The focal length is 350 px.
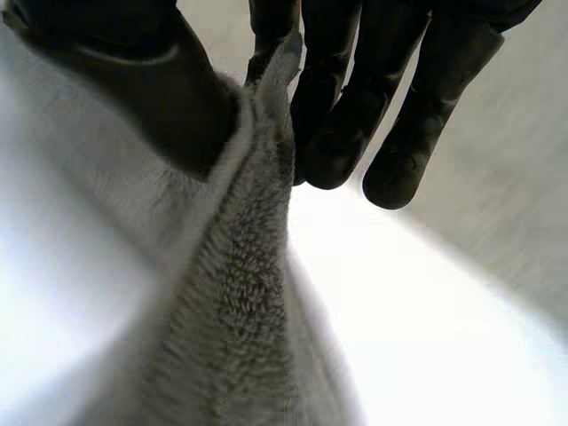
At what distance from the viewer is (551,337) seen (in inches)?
23.42

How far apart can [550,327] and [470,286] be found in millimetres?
167

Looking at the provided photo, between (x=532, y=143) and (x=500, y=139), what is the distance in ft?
0.149

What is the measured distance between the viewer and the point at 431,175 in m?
0.637

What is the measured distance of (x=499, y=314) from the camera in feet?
1.864

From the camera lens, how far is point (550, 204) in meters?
0.568

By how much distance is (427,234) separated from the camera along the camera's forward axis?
2.174 ft

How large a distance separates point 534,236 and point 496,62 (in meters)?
0.296

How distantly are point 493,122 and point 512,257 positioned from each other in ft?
0.786

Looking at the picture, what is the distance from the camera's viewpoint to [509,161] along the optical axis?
1.901ft

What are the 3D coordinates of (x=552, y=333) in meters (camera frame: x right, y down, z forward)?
(0.477, 0.217, 0.609)

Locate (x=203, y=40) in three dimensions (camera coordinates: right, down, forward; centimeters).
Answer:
(-17.2, -37.9, 77.6)

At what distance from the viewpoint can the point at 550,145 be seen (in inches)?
21.67

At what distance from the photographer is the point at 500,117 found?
1.873 ft

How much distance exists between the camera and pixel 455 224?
25.12 inches

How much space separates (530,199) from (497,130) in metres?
0.128

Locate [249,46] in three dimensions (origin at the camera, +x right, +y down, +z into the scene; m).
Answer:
(-0.067, -0.352, 0.749)

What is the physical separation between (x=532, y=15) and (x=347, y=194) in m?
0.392
